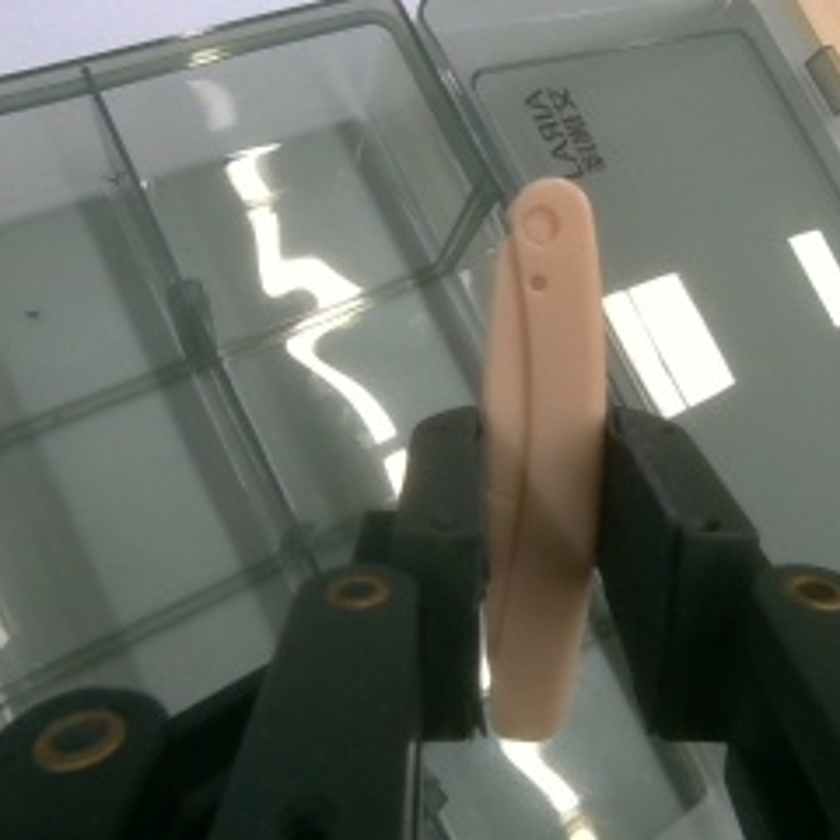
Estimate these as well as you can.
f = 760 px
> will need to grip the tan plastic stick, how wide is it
1.3 cm.
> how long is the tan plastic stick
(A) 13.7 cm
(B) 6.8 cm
(B)
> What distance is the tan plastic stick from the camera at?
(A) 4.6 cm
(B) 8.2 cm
(B)
